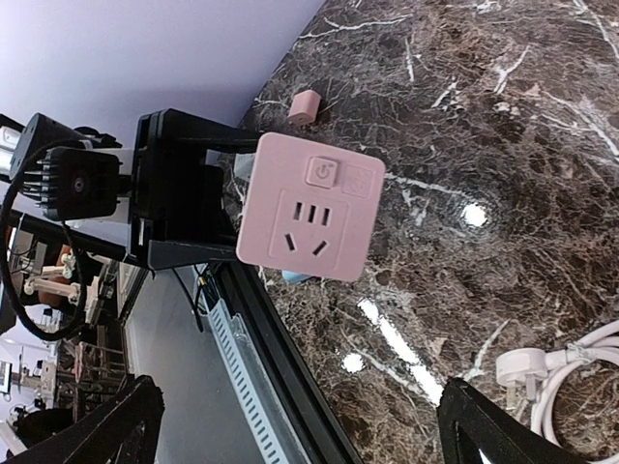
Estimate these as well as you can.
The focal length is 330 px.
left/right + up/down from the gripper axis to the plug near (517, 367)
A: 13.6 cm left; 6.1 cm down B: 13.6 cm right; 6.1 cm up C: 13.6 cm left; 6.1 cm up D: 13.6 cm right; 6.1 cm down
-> D: 13.6 cm right; 6.1 cm down
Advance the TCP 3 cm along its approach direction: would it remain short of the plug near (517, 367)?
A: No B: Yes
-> B: Yes
